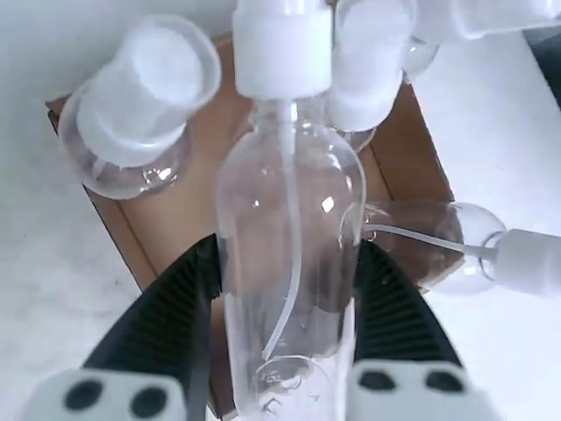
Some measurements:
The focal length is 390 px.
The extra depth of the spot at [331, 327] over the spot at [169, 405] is six centimetres.
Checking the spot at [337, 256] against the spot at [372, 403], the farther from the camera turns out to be the spot at [337, 256].
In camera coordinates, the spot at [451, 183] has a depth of twenty-seven centimetres.
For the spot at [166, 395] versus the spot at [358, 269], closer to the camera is the spot at [166, 395].
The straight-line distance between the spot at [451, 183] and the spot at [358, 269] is seventeen centimetres.
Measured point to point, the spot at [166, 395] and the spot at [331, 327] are seven centimetres apart.
